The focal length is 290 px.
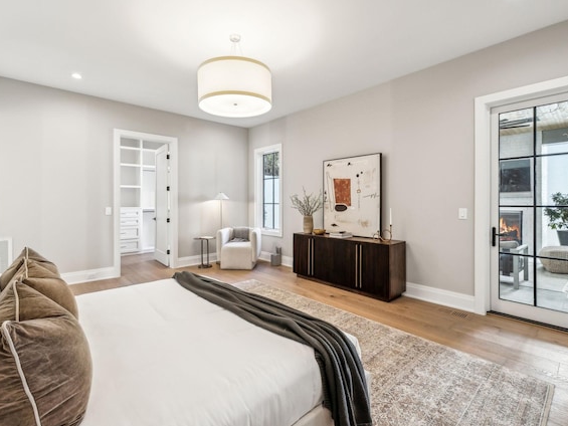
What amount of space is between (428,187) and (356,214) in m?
1.04

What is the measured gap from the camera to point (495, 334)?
8.96 feet

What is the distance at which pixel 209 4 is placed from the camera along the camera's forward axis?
7.93 feet

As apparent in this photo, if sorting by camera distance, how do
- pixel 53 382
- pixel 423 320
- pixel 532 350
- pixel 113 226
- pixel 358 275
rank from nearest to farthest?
pixel 53 382
pixel 532 350
pixel 423 320
pixel 358 275
pixel 113 226

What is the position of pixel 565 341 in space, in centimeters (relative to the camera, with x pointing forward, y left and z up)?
(260, -243, -111)

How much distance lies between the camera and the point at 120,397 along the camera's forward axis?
99 centimetres

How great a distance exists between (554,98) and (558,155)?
54 centimetres

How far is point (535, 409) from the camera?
1.75 meters

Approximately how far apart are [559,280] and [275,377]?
3.14 m

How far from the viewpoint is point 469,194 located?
3.30 m

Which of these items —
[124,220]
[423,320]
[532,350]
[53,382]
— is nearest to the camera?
[53,382]

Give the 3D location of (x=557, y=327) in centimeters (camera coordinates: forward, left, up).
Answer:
(283, -258, -108)

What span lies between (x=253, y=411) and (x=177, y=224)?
4.78 meters

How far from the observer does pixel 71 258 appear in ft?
14.0

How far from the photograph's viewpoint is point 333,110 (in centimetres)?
470

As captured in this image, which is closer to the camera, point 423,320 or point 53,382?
point 53,382

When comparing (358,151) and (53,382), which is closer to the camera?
(53,382)

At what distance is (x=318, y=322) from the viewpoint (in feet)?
5.29

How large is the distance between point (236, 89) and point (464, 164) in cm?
264

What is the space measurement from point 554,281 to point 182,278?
3.48m

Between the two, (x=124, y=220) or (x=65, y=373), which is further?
(x=124, y=220)

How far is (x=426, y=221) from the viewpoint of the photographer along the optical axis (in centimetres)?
367

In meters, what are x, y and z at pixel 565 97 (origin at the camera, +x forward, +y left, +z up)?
(2.80, -2.63, 1.07)
